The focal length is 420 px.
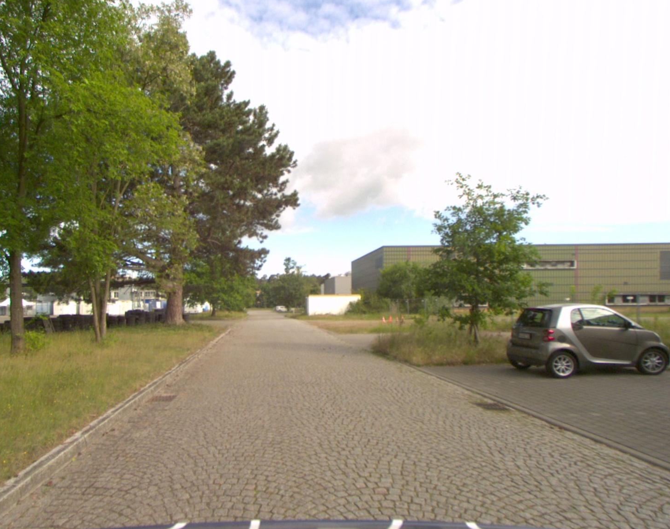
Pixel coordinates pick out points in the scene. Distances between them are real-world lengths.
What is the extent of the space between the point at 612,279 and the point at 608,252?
408 cm

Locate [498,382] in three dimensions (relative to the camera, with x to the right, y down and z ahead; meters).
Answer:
(3.50, 2.67, 9.98)

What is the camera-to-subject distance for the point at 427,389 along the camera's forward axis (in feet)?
29.4

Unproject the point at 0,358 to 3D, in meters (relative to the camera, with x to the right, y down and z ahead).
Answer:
(-8.52, 2.33, 9.13)

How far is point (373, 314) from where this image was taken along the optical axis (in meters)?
46.3

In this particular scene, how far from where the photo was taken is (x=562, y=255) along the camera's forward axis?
7147 centimetres

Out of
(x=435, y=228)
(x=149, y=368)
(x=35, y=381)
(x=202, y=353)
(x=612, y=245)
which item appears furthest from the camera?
(x=612, y=245)

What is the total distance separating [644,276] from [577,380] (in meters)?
74.8

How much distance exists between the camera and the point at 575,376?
34.9ft

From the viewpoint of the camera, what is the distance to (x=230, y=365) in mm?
11610

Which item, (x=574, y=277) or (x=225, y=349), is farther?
(x=574, y=277)

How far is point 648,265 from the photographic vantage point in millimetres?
73644

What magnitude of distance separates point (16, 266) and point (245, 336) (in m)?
13.6

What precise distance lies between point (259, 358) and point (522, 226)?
8.62 m

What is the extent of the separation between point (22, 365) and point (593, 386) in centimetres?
1203

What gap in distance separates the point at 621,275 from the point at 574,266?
7.30 meters

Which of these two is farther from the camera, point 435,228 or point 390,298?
point 390,298

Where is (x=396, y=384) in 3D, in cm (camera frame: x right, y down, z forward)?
(123, 261, 920)

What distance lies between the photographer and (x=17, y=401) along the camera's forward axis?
5.10 metres

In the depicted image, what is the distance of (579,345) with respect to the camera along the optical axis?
9.71m

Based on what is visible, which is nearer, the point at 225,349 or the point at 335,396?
the point at 335,396

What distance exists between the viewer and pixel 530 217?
13.5m

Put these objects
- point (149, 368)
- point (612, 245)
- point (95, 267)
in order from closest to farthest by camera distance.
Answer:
point (149, 368), point (95, 267), point (612, 245)
